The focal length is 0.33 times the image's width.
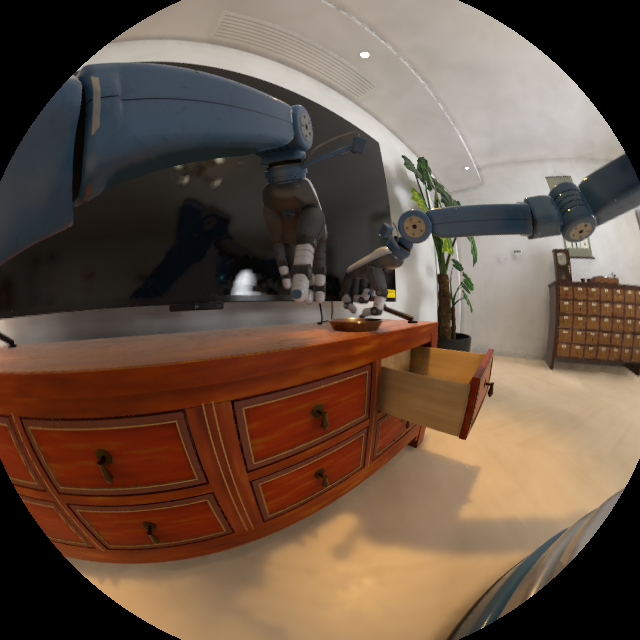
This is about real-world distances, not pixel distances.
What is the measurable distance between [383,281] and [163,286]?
488 mm

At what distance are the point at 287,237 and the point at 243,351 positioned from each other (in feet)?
0.705

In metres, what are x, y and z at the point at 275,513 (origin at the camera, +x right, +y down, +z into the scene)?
(-0.098, 0.427, 0.316)

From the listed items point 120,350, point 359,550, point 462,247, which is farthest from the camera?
point 462,247

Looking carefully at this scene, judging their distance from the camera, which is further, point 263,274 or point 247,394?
point 263,274

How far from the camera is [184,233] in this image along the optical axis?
34.9 cm

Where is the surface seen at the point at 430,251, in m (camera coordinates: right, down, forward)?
(0.991, -0.614, 1.637)

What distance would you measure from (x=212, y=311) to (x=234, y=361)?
0.415 m

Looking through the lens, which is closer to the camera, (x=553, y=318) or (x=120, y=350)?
(x=120, y=350)

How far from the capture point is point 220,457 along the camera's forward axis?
25.6 cm

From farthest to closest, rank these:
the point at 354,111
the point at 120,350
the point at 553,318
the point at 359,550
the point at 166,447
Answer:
1. the point at 553,318
2. the point at 354,111
3. the point at 359,550
4. the point at 120,350
5. the point at 166,447

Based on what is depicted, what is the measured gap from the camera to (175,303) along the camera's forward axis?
352 mm

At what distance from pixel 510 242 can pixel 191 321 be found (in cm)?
308.7

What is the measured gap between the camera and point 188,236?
13.98 inches

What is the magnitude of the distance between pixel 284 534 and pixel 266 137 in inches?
31.81

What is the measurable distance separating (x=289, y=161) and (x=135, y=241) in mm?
334

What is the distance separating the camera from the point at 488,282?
2.002m

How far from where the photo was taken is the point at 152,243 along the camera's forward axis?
0.307 m

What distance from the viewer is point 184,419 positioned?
22.9 centimetres

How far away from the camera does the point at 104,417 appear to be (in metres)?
0.154

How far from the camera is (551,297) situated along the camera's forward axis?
125.2 cm

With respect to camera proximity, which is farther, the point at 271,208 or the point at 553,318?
the point at 553,318

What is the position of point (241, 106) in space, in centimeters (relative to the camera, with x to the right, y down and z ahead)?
(-6.4, -17.5, 9.9)
